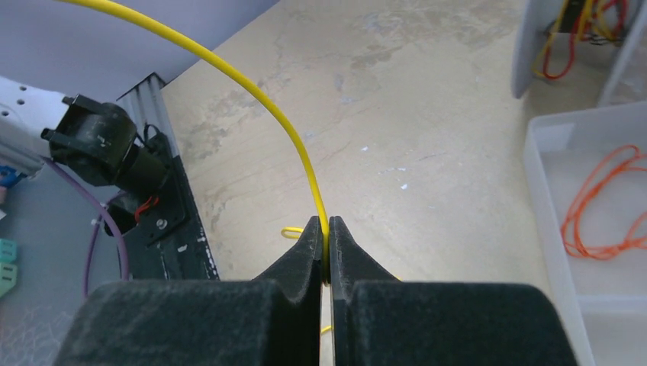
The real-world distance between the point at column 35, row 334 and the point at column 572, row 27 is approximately 69.4 cm.
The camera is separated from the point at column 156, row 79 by 65.6 cm.
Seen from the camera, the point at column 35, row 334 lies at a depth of 43.9 cm.
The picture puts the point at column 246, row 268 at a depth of 37.5 cm.
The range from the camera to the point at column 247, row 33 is 61.5 cm.
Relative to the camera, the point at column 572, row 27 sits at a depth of 26.2 cm.
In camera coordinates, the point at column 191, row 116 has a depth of 55.7 cm.
